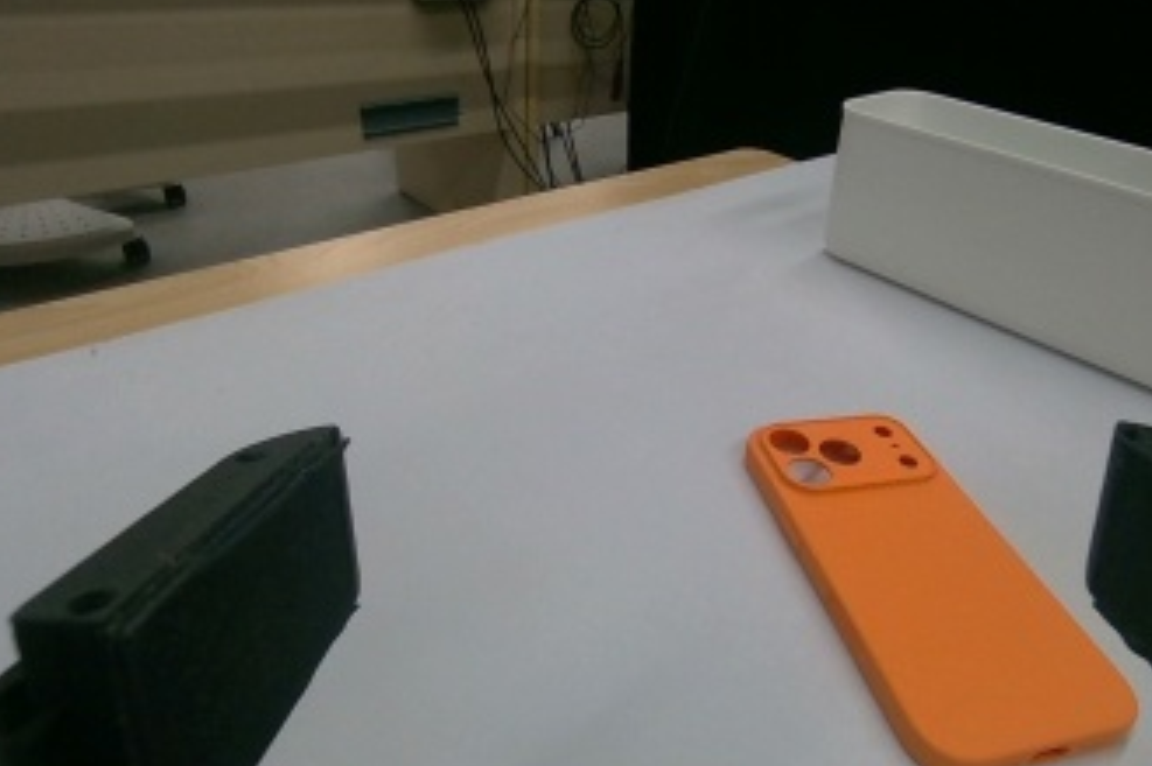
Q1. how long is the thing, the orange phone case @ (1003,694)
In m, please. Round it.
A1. About 0.15 metres

